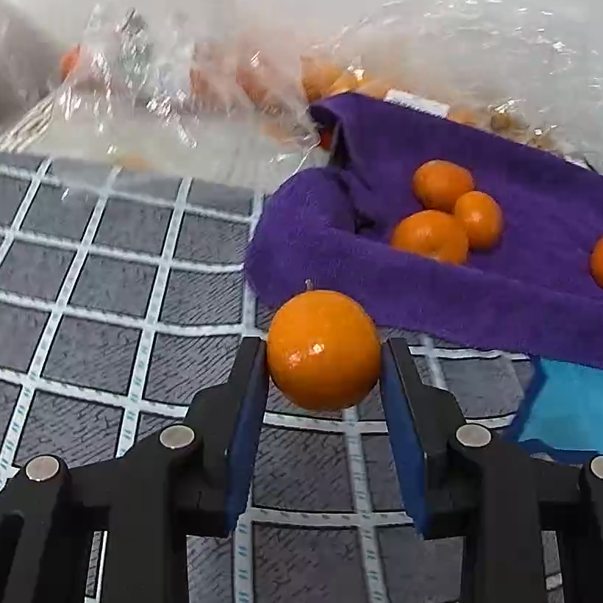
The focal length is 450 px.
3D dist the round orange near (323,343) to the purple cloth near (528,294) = 13.4cm
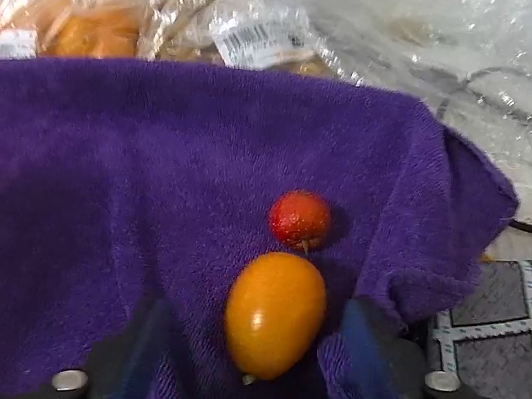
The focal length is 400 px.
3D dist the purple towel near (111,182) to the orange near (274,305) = 10.6cm
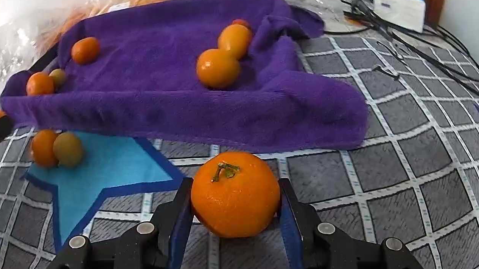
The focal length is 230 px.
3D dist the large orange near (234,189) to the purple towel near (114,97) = 11.1cm
